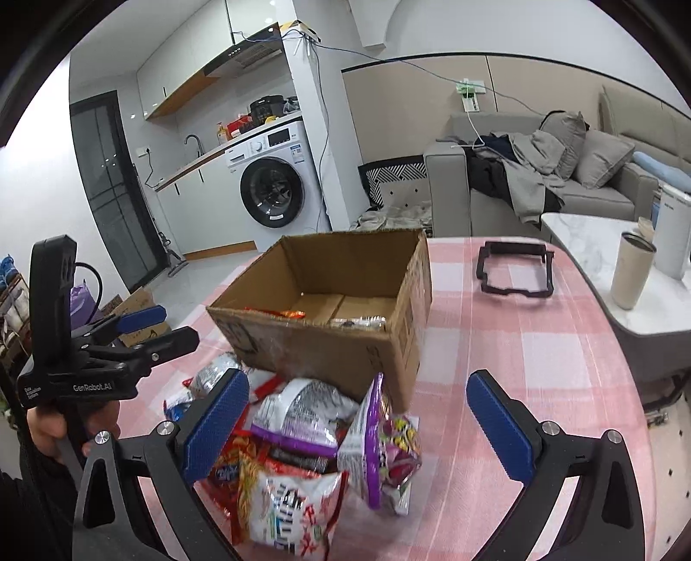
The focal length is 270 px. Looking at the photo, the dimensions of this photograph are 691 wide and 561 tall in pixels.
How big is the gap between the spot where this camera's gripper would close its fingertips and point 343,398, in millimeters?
132

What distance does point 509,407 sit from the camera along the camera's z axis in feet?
0.25

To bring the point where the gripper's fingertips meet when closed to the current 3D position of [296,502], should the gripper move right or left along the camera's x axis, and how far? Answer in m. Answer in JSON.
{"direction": "left", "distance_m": 0.042}

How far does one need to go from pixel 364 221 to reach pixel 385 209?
297 mm

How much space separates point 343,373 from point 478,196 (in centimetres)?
129.7

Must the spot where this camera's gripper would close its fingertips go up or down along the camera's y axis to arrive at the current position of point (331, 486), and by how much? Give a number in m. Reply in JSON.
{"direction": "down", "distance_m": 0.090}

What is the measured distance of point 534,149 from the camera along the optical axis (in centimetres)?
111.5

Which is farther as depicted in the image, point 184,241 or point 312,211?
point 184,241

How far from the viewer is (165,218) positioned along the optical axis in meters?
2.34

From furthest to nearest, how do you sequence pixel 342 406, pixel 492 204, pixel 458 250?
pixel 492 204, pixel 458 250, pixel 342 406

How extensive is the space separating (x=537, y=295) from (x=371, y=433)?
28.4cm

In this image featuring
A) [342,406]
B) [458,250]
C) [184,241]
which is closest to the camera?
[342,406]

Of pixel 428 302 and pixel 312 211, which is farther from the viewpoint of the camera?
pixel 312 211

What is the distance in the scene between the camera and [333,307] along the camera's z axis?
0.39 meters

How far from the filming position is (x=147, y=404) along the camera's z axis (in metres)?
0.30

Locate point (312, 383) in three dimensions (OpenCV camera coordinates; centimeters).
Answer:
(-4.3, 7.9, 23.5)

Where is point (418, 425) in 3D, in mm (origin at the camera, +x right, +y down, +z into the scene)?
(58, 122, 230)

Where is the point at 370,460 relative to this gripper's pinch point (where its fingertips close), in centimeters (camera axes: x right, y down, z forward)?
(0.8, 7.5, 2.9)

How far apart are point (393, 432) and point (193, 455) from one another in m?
0.15

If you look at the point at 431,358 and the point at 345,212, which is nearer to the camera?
the point at 431,358

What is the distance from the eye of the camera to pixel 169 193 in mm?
2103

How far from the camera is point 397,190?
2.09 m

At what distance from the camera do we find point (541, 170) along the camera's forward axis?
3.577ft

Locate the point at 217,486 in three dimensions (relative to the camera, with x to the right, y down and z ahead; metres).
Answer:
(-0.124, 0.166, 0.165)

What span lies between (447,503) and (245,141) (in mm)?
2116

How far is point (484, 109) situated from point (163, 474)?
2322 millimetres

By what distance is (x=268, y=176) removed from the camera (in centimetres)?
171.4
